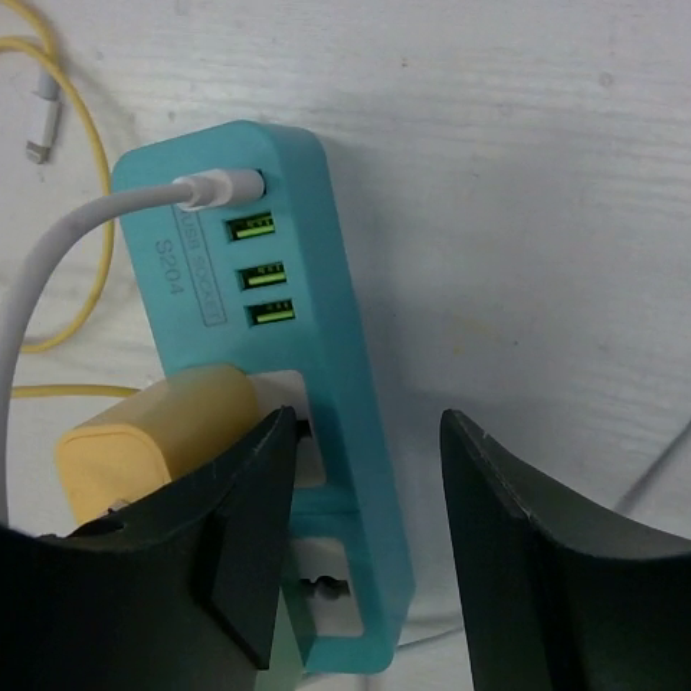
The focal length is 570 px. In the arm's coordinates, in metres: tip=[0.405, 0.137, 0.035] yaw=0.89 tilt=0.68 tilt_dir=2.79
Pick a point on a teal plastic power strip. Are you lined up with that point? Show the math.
Teal plastic power strip: pixel (248, 284)
Going straight down, the gripper lands at: (380, 405)
Error right in the image ≈ -0.028 m
Error up in the image ≈ 0.036 m
Image right, in the arm's axes = (cos(yaw), sin(yaw)) = (cos(0.89), sin(0.89)) = (0.629, 0.777)
Image up, in the arm's axes = (-sin(yaw), cos(yaw)) = (-0.777, 0.629)
Move = error right × image right + error up × image up = -0.028 × (0.629, 0.777) + 0.036 × (-0.777, 0.629) = (-0.046, 0.001) m
Goal = tip + move = (0.405, 0.137) + (-0.046, 0.001) = (0.359, 0.138) m
Distance to move = √((-0.046)² + 0.001²) = 0.046 m
Lined up (within 0.02 m)? 0.046 ≥ 0.02, so no
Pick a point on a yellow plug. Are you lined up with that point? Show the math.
Yellow plug: pixel (183, 421)
Going straight down, the gripper lands at: (380, 405)
Error right in the image ≈ -0.032 m
Error up in the image ≈ 0.010 m (as if seen from straight overhead; perspective puts the point's pixel below the landing spot)
Image right, in the arm's axes = (cos(yaw), sin(yaw)) = (cos(0.89), sin(0.89)) = (0.629, 0.777)
Image up, in the arm's axes = (-sin(yaw), cos(yaw)) = (-0.777, 0.629)
Move = error right × image right + error up × image up = -0.032 × (0.629, 0.777) + 0.010 × (-0.777, 0.629) = (-0.028, -0.019) m
Goal = tip + move = (0.405, 0.137) + (-0.028, -0.019) = (0.377, 0.118) m
Distance to move = √((-0.028)² + (-0.019)²) = 0.034 m
Lined up (within 0.02 m)? 0.034 ≥ 0.02, so no
